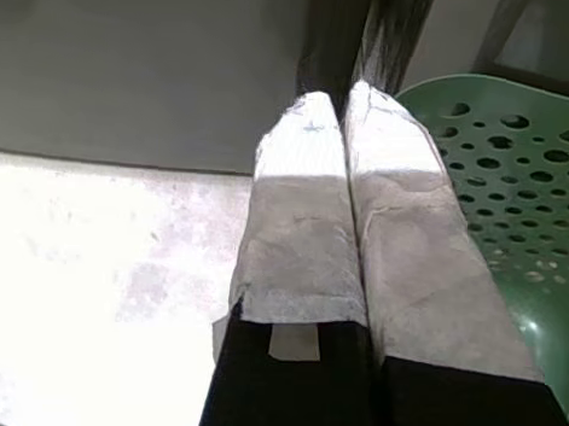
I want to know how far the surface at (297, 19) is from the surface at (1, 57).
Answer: 23.5 centimetres
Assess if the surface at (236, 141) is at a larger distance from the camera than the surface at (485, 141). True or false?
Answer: true
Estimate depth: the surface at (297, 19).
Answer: 49.8 centimetres
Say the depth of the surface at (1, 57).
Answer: 57.8 centimetres
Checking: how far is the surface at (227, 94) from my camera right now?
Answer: 59.9 centimetres
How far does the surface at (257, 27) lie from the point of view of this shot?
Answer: 50.6 centimetres
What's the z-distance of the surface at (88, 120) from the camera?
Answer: 66.4 centimetres
